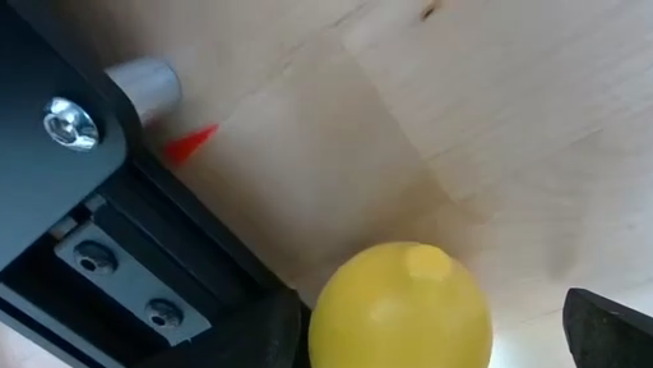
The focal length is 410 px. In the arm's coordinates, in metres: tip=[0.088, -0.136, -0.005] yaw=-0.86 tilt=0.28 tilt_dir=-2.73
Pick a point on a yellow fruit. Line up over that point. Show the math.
Yellow fruit: pixel (399, 337)
Where the gripper would land: (420, 306)
Offset right in the picture ≈ -0.005 m
Offset up in the picture ≈ 0.012 m, ignoring height (the point only appears below the landing spot because of the viewpoint)
Picture right, in the arm's axes = (cos(yaw), sin(yaw)) = (cos(-0.86), sin(-0.86)) = (0.652, -0.758)
Picture up, in the arm's axes = (-sin(yaw), cos(yaw)) = (0.758, 0.652)
Move = offset right × picture right + offset up × picture up = -0.005 × (0.652, -0.758) + 0.012 × (0.758, 0.652) = (0.006, 0.012) m
Goal = tip + move = (0.088, -0.136) + (0.006, 0.012) = (0.094, -0.124) m
Distance to move = √(0.006² + 0.012²) = 0.013 m
Lined up to begin with (within 0.02 m)? 0.013 < 0.02, so yes
